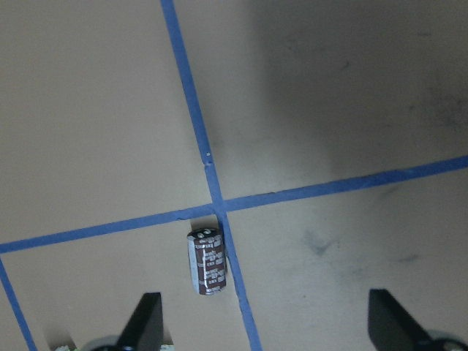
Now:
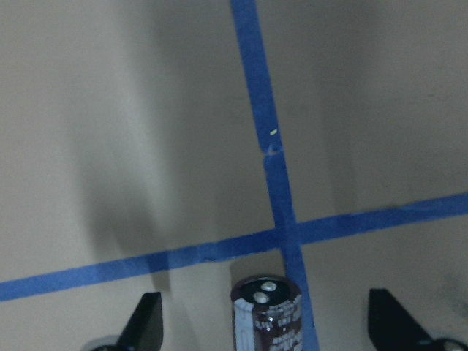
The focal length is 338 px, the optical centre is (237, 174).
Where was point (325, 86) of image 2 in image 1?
[232, 130]
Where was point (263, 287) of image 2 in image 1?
[204, 232]
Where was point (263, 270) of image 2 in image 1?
[207, 225]
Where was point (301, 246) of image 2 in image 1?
[227, 212]
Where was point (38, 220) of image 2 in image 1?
[94, 198]
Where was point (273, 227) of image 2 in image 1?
[211, 202]
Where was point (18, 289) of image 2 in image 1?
[84, 234]
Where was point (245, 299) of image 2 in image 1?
[192, 236]
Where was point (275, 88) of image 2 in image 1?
[208, 132]
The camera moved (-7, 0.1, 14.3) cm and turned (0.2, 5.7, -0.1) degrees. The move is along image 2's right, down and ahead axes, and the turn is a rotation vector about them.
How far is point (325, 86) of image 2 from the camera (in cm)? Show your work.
Same point in image 1: (232, 130)
Lens distortion: small
Corrected for the turn = (232, 130) rotated by (-0.2, -5.7, 0.1) degrees = (198, 131)
Parallax in x = 198 - 325 = -127 px
Pixels from centre = 198 - 237 = -39 px
Depth = (focal length * move right - pixels from centre * move ahead) / parallax = (338 * (-7) - (-39) * 14.3) / (-127) = (-2366 - (-557.7)) / (-127) = -1808.3 / (-127) = 14.2 cm
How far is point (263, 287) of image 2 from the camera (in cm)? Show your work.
Same point in image 1: (204, 232)
Lens distortion: small
Corrected for the turn = (204, 232) rotated by (-0.2, -5.7, 0.1) degrees = (169, 234)
Parallax in x = 169 - 263 = -94 px
Pixels from centre = 169 - 237 = -68 px
Depth = (focal length * move right - pixels from centre * move ahead) / parallax = (338 * (-7) - (-68) * 14.3) / (-94) = (-2366 - (-972.4)) / (-94) = -1393.6 / (-94) = 14.8 cm
